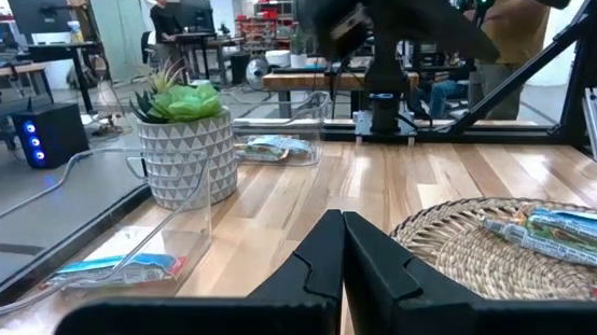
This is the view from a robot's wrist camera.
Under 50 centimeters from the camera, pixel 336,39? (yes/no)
Yes.
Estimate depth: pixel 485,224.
The depth of pixel 485,224 is 40.1 centimeters.
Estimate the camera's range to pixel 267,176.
In this image, the depth of pixel 267,176 is roughly 61.0 centimeters.
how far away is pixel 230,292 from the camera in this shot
The z-distance from the camera to pixel 230,292 is 34.6 centimeters.
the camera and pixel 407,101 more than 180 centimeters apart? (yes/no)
No.
